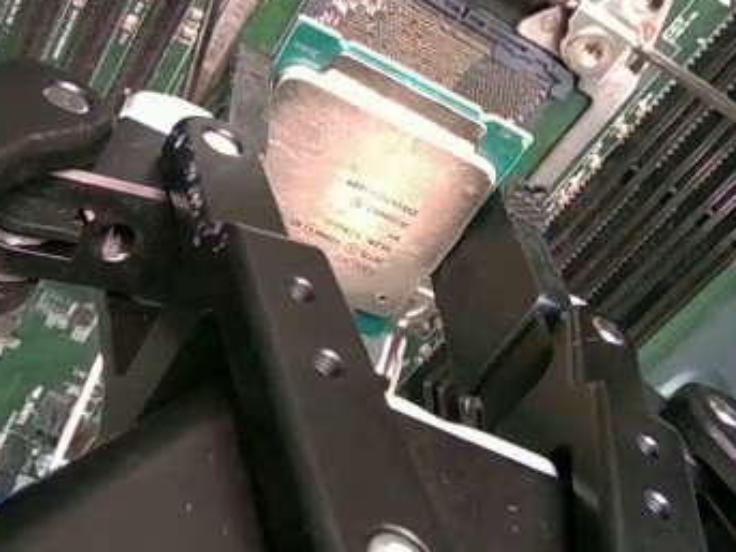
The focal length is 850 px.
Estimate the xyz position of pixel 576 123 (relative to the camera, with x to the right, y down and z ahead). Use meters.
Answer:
(0.041, -0.030, 0.169)

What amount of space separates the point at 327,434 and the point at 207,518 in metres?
0.012

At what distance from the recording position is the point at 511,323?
13.0 centimetres

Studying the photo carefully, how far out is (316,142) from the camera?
5.33 inches

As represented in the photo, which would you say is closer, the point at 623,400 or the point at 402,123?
the point at 623,400

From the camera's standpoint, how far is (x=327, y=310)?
0.285ft

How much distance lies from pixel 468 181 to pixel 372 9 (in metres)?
0.039

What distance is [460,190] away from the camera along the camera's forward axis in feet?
0.462

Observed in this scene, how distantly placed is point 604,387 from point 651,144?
0.080 metres

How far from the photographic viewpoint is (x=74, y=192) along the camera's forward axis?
0.330ft

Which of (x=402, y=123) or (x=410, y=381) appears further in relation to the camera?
(x=410, y=381)

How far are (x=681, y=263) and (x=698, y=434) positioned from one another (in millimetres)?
82

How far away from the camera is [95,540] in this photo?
6.3 centimetres

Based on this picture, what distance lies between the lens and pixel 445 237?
14.6 centimetres

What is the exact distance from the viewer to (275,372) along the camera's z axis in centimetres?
7.6

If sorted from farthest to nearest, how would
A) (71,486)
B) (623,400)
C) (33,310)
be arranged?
(33,310), (623,400), (71,486)

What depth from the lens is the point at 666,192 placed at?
178 millimetres

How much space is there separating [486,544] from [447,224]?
0.233 feet

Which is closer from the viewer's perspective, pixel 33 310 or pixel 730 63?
pixel 730 63

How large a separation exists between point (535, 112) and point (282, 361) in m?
0.106

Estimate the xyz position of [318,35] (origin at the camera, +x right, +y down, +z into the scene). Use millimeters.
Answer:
(-8, -39, 134)

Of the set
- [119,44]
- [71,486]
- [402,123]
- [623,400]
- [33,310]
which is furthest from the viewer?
[33,310]

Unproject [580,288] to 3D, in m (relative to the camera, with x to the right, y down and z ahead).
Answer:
(0.047, 0.003, 0.194)
